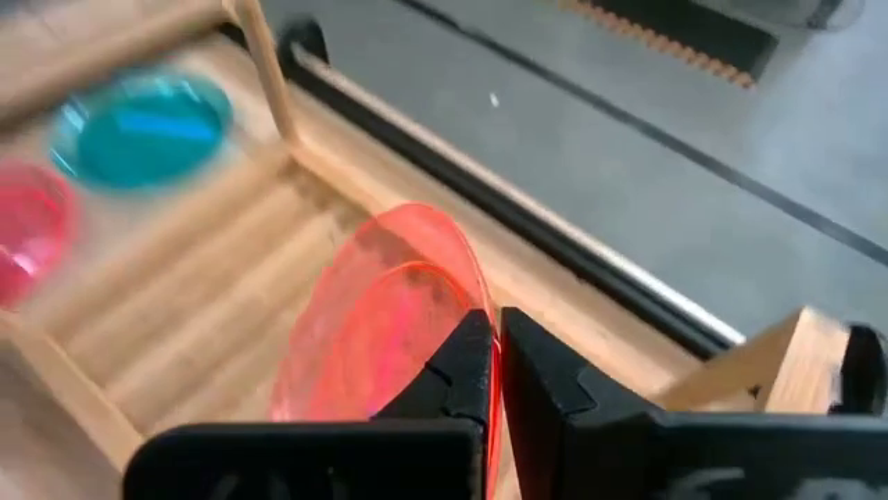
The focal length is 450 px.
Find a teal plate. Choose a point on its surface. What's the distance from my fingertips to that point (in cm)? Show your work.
Where the fingertips would meet: at (496, 328), depth ≈ 10.9 cm
Teal plate: at (140, 131), depth ≈ 43.3 cm
Forward = object depth - fingertip depth = 43.3 - 10.9 = 32.4 cm
Right of the fingertips ≈ -31.2 cm
Down from the fingertips ≈ -13.4 cm
Total distance = √(forward² + right² + down²) = √(32.4² + (-31.2)² + (-13.4)²) = 46.9 cm
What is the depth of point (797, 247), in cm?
150.7
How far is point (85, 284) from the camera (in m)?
0.324
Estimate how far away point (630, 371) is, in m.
0.337
